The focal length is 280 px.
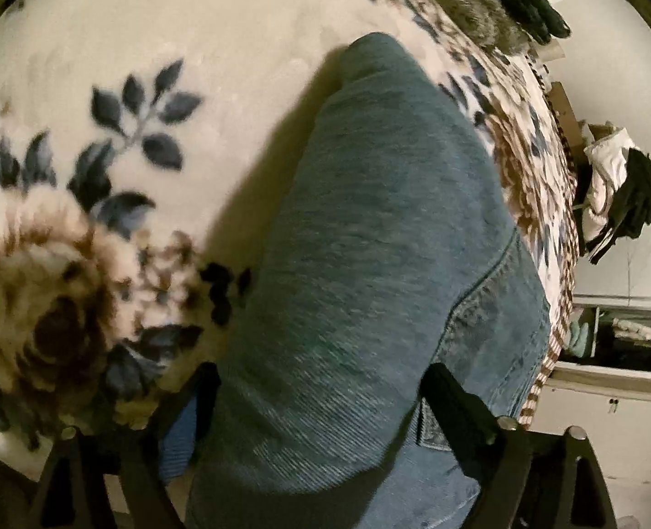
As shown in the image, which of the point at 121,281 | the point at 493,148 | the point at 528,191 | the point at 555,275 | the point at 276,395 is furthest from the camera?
the point at 555,275

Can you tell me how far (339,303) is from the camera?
78mm

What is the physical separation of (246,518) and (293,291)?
76 mm

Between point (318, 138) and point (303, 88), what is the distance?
0.043 metres

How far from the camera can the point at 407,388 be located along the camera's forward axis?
0.278ft

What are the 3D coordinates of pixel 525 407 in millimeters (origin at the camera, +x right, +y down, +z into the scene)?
(378, 257, 369)

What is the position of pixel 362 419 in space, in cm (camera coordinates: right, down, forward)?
(1.1, 4.6, 7.4)

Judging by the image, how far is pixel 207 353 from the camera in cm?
11.7

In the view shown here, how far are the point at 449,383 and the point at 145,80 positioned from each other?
0.571 feet

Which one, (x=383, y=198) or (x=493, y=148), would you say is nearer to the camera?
(x=383, y=198)

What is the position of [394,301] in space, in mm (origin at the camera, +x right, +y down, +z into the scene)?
(21, 11, 82)

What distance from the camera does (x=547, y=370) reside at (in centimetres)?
39.3

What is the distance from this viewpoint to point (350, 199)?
86mm

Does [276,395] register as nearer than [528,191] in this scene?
Yes

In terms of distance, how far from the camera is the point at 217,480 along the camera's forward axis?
0.221ft

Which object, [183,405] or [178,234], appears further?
[178,234]

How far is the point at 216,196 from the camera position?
0.113 metres

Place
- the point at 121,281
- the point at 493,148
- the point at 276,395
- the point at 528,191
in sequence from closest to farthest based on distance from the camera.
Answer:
the point at 276,395, the point at 121,281, the point at 493,148, the point at 528,191

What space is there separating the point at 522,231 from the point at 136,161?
0.993 feet

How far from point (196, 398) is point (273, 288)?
0.049 metres

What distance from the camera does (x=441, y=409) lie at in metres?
0.085

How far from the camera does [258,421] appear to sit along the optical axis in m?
0.072

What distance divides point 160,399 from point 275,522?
3.11 inches
